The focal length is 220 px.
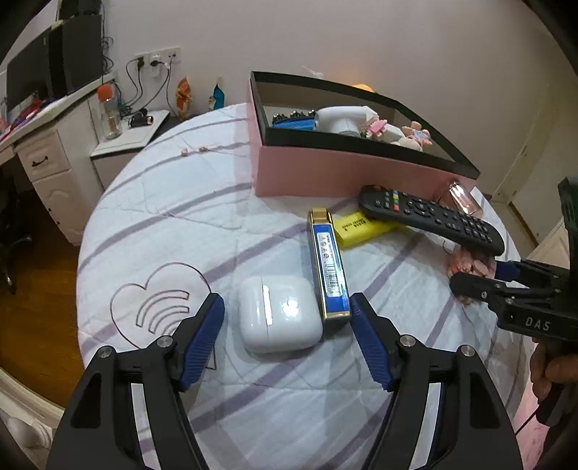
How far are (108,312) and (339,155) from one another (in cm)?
19.1

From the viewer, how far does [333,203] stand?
187mm

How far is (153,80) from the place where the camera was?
2.461 feet

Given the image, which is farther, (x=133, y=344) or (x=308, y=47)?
(x=308, y=47)

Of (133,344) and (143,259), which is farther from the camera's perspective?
(143,259)

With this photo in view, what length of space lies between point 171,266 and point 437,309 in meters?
0.189

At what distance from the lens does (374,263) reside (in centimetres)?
15.4

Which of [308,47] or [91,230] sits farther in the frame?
[308,47]

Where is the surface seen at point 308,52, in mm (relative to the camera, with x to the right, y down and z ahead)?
(104, -896, 820)

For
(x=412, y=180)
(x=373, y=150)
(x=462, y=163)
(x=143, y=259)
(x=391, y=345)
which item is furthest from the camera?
(x=462, y=163)

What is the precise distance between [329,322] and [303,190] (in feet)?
0.360

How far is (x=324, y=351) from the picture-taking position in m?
0.108

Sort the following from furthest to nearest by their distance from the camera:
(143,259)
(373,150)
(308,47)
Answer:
1. (308,47)
2. (373,150)
3. (143,259)

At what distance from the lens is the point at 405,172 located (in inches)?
7.29

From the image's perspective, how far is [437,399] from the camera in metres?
0.090

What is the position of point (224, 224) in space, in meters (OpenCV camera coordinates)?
(-0.045, -0.007, 0.150)

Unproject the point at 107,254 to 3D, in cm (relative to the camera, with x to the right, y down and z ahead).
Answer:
(-12.3, 1.3, 11.5)

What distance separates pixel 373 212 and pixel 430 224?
0.159ft

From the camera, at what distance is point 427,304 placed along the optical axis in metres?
0.137

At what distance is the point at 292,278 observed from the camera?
0.379ft

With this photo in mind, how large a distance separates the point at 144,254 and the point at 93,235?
59mm

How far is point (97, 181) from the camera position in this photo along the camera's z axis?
2.329 feet

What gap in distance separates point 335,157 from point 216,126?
0.555 feet
